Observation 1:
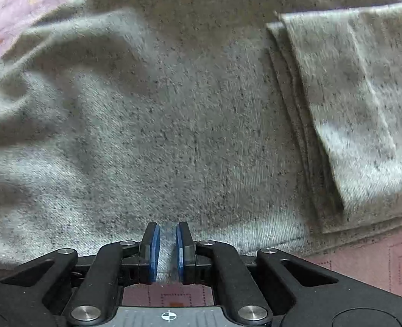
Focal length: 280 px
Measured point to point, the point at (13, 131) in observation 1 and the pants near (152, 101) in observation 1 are 10.6cm apart.
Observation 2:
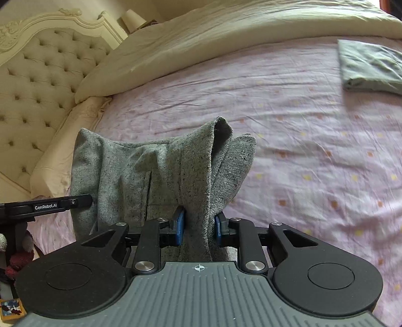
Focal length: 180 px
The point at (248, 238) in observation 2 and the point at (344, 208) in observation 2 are 21.9cm apart.
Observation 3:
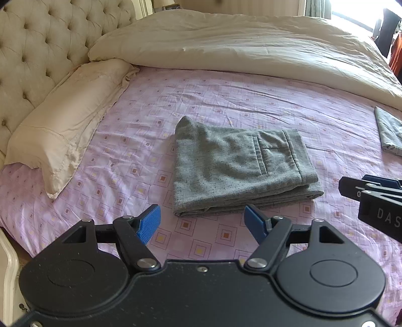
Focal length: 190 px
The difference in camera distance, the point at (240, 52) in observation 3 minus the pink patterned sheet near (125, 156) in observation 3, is 17.8cm.
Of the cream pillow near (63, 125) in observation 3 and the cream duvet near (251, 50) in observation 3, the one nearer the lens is the cream pillow.
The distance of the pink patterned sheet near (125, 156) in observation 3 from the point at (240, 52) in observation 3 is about 57.9cm.
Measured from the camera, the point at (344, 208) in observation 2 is 19.8cm away.
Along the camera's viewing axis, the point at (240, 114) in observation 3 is 52.1cm out.
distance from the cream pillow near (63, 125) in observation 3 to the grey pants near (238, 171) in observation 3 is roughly 53.1cm
